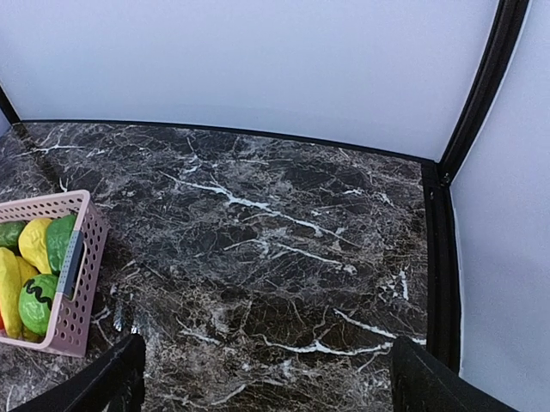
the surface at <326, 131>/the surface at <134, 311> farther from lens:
The surface at <326, 131>
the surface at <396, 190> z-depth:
0.41 m
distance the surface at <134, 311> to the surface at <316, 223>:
0.26 m
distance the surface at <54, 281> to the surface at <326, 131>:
0.47 m
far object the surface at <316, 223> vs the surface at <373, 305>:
The surface at <316, 223>
